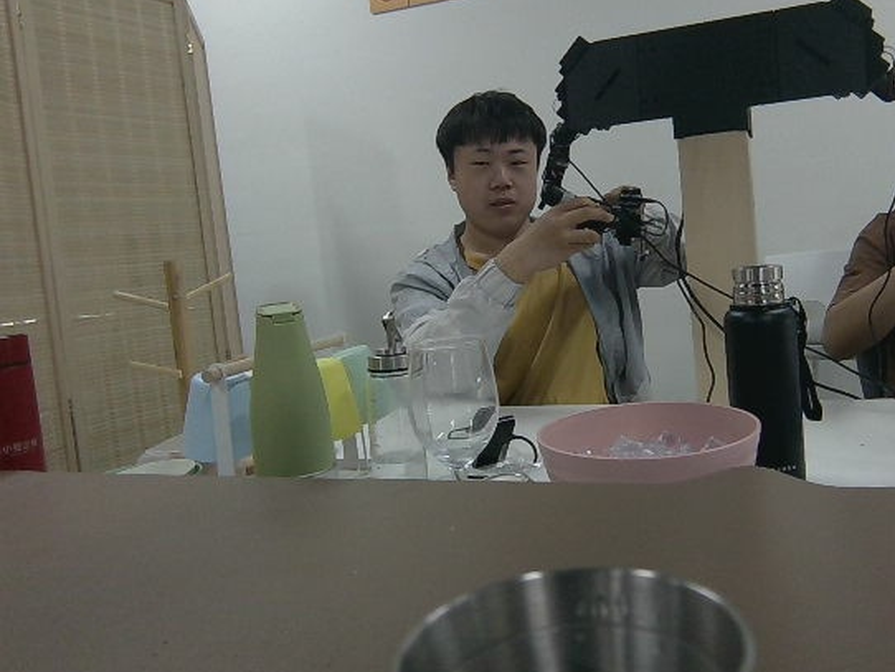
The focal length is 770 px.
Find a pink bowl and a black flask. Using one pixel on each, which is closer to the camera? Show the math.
Pink bowl: pixel (585, 461), depth ~ 60.7 cm
Black flask: pixel (762, 324), depth ~ 74.1 cm
Depths: 60.7 < 74.1
Answer: pink bowl
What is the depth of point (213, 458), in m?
0.784
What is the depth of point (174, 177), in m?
1.826
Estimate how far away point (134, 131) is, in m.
1.739
